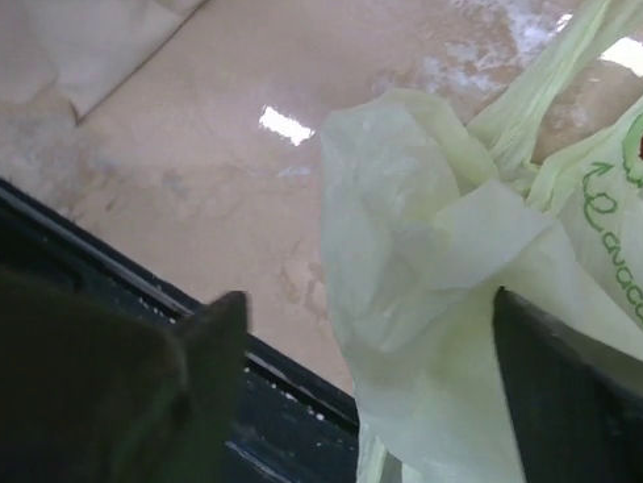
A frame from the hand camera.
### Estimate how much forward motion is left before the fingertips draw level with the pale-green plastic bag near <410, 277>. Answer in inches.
0.8

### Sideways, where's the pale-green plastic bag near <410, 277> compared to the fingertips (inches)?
right: 0.6

